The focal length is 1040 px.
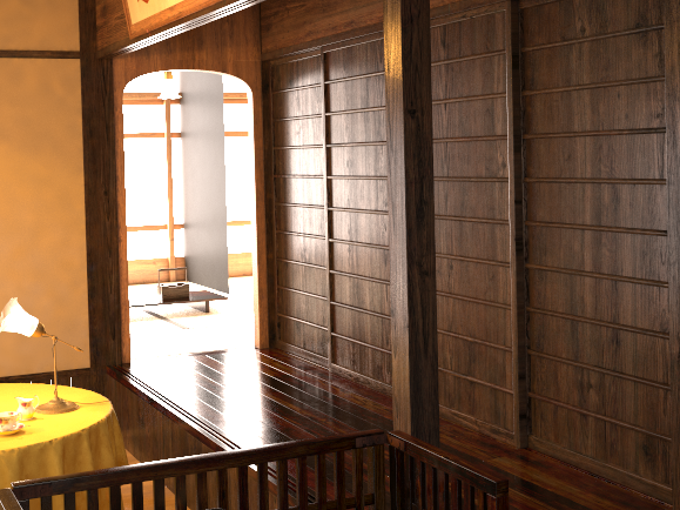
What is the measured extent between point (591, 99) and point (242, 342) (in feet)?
12.9

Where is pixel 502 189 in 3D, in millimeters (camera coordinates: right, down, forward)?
(735, -299, 4783)

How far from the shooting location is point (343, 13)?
19.7 feet

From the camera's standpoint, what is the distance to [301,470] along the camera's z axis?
3093mm

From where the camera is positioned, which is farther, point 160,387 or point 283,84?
point 283,84

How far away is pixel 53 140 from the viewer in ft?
21.4

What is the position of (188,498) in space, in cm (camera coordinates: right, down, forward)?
(-78, 124, 537)

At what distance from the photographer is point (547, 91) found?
4.48 meters

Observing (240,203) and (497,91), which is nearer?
(497,91)

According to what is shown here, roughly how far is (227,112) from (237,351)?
9393mm

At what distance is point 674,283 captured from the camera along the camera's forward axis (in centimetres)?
385

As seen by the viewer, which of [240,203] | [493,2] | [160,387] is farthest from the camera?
[240,203]

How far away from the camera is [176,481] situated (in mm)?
2920

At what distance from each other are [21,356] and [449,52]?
3365mm

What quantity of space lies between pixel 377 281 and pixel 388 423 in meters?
0.92

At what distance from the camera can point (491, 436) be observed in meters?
4.97

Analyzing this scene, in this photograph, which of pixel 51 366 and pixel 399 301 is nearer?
pixel 399 301

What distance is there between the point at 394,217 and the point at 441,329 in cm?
211

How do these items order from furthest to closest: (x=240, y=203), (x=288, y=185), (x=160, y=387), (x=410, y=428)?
(x=240, y=203), (x=288, y=185), (x=160, y=387), (x=410, y=428)

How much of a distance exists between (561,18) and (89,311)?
12.2 ft

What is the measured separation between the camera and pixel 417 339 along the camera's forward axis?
328 centimetres

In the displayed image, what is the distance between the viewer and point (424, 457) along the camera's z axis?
301 cm

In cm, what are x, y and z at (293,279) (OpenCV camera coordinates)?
(-32, 16, 705)
